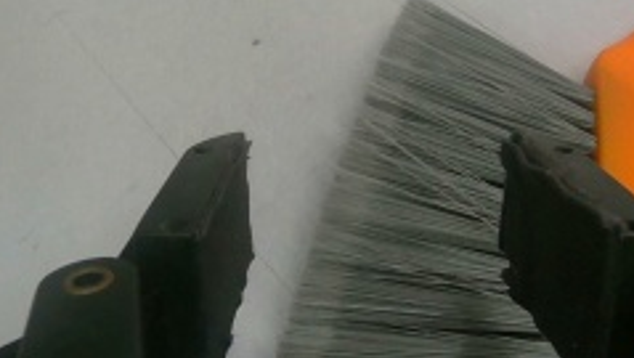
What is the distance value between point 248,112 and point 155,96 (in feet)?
0.101

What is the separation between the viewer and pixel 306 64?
0.185 m

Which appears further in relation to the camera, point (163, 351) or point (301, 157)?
point (301, 157)

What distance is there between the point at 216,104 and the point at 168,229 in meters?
0.111

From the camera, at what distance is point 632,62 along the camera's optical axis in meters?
0.165

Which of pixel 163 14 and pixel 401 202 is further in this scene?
pixel 163 14

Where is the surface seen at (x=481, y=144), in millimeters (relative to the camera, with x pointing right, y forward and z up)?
(47, 165, 10)

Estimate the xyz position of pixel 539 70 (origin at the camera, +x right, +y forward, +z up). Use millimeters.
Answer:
(69, 177, 34)

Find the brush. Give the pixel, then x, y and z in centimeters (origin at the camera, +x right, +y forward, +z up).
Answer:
[454,277], at (3.5, 14.9, -2.5)

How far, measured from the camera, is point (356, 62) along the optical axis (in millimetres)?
184

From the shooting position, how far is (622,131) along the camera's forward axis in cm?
15.6

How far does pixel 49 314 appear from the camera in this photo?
0.062 metres

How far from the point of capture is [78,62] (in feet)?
0.629

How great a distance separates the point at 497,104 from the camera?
17.2cm

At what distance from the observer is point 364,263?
151 millimetres

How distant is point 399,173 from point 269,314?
52mm

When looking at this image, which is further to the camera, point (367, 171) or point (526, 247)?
point (367, 171)

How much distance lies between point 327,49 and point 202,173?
11.1 cm
